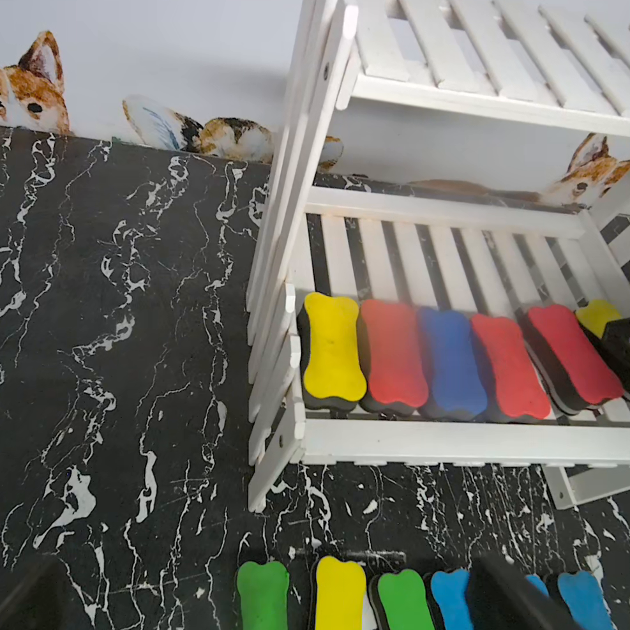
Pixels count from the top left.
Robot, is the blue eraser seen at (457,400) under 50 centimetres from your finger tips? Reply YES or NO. YES.
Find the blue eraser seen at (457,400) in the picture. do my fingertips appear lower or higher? Lower.
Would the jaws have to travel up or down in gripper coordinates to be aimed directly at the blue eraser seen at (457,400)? Down.
